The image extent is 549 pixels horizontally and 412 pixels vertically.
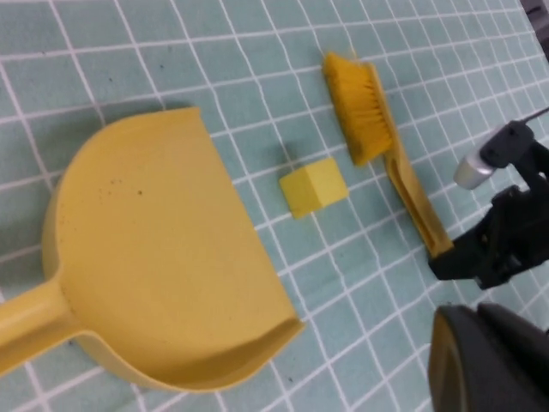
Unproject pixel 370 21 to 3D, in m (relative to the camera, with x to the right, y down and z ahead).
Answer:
(0.117, -0.232, 0.622)

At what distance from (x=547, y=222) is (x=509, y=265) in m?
0.05

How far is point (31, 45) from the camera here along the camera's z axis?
350 millimetres

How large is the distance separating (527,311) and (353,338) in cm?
30.5

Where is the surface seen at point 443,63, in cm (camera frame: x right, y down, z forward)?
(22.8, -20.3, 69.4)

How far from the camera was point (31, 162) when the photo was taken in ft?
1.07

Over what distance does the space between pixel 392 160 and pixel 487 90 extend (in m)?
0.29

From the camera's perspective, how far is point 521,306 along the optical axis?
634 millimetres

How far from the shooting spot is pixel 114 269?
33.3cm

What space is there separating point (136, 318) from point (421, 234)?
331 mm

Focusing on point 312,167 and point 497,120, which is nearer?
point 312,167

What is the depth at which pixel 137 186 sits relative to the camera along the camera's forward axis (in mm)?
360

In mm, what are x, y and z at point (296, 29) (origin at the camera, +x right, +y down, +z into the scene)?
(25, -193, 536)

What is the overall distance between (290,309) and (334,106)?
226 millimetres

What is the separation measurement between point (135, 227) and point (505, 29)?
0.76 metres

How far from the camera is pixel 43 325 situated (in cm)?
27.1

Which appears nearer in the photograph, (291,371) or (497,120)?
(291,371)

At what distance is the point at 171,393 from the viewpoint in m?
0.34

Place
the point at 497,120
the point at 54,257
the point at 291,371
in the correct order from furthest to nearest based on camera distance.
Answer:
the point at 497,120 → the point at 291,371 → the point at 54,257

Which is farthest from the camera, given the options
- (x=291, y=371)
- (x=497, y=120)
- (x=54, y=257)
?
(x=497, y=120)

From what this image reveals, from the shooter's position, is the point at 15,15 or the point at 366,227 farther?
the point at 366,227

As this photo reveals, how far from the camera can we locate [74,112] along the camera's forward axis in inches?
13.92

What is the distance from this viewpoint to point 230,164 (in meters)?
0.43
